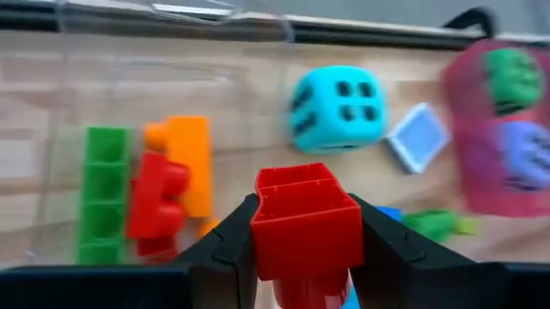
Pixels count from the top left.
What's the distance between point (462, 146) and the small red block at (306, 218) in inches? Leave out the unit. 16.8
Tell me which of point (179, 112) and the small red block at (306, 218) is more distant from the lens. point (179, 112)
Give me the difference in range between point (270, 111) and point (354, 249), the first being farther. In inches, please. Leave out the unit. 10.0
Work out whether point (15, 199) or point (462, 146) is the more distant one. point (462, 146)
